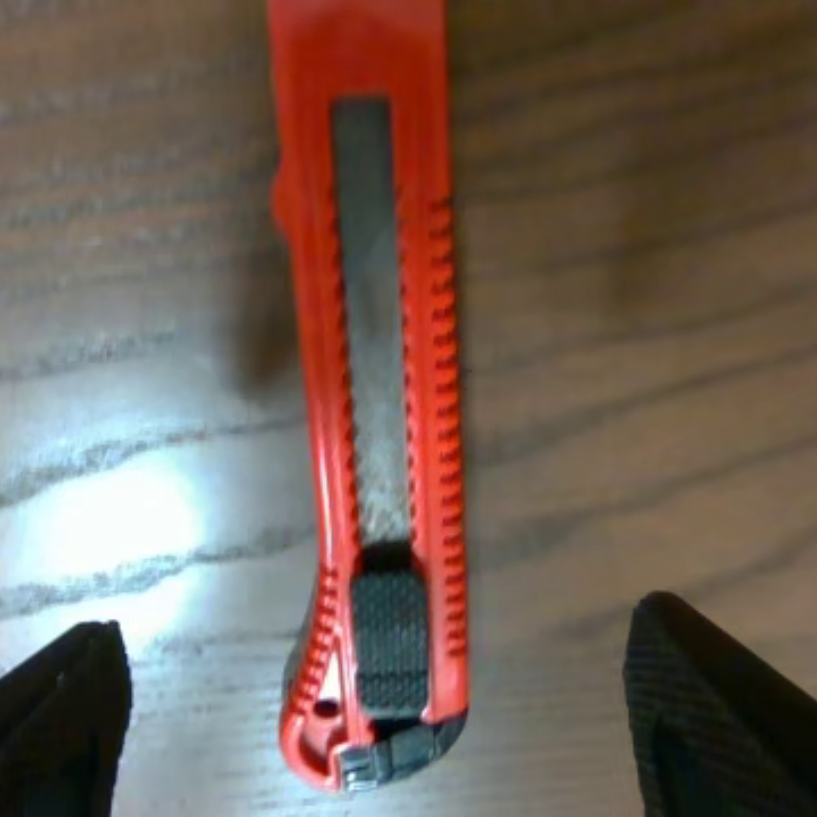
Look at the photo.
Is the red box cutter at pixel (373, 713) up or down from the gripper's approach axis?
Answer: To aim directly at the red box cutter at pixel (373, 713), the end effector must shift, in its own frame, down.
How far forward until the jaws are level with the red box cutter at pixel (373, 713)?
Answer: Along where the gripper points, the separation between its tips and the red box cutter at pixel (373, 713) is 31 millimetres.
